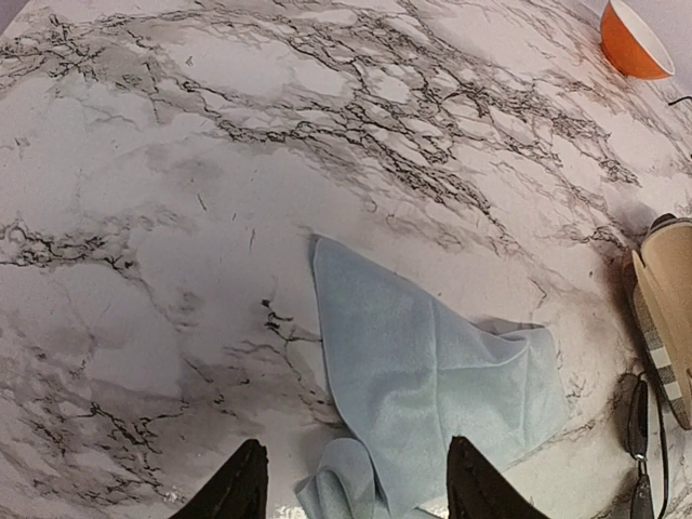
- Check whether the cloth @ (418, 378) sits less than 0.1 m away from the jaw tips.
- yes
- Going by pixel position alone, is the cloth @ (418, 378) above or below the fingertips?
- above
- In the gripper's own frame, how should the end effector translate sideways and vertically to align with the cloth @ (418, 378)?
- 0.029 m right, 0.026 m down
